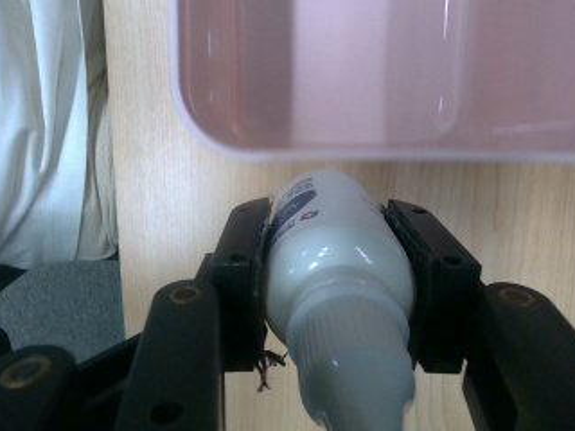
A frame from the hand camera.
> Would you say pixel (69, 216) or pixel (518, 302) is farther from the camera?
Pixel (69, 216)
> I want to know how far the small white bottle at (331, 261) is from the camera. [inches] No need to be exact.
About 3 inches
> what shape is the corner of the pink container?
rounded
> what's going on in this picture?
a black gripper is holding a white bottle with a grey cap over a light wood table, next to a pink plastic container.
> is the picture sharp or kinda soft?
it's a bit soft and grainy, but the main things are still easy to make out.
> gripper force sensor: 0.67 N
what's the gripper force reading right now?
0.67 N
